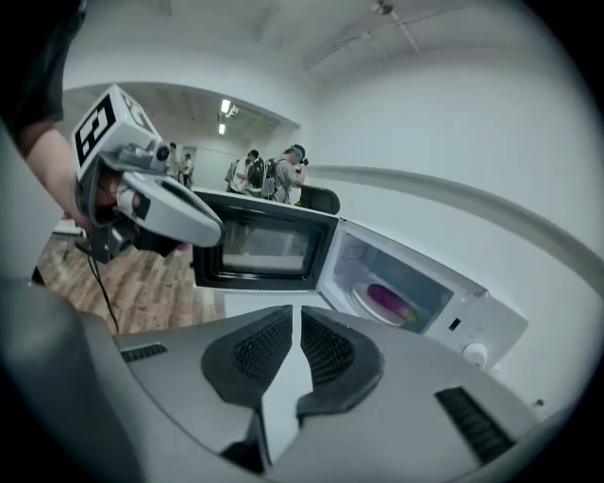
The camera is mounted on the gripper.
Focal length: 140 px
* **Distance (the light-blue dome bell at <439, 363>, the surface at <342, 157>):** Not visible
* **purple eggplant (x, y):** <390, 300>
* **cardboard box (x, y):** Cardboard box not visible
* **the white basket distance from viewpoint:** Not in view
